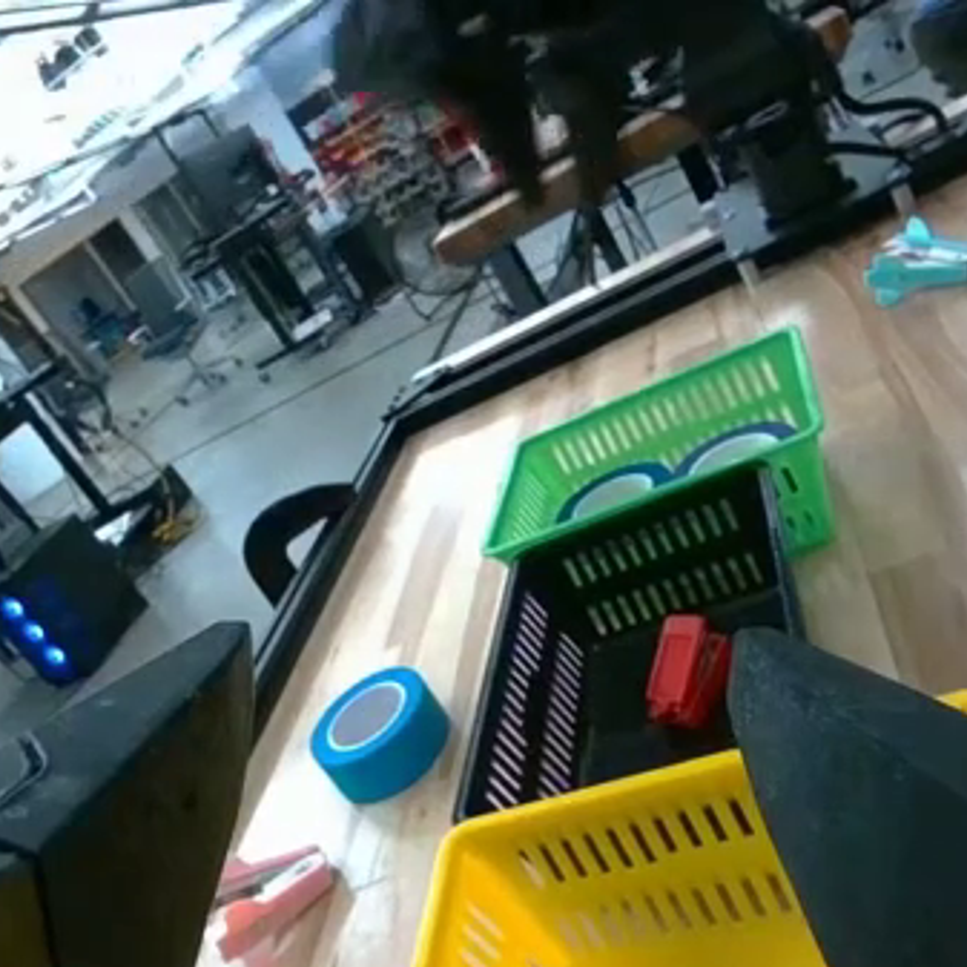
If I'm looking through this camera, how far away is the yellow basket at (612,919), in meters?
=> Approx. 0.27 meters.
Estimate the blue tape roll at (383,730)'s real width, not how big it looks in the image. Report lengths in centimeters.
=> Approx. 6 centimeters.
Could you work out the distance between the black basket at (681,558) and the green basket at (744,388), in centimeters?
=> Approx. 12 centimeters.
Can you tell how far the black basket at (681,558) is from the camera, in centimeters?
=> Approx. 38 centimeters.
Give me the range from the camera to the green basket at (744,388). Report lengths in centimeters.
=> Approx. 45 centimeters.
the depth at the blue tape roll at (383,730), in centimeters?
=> Approx. 41 centimeters.
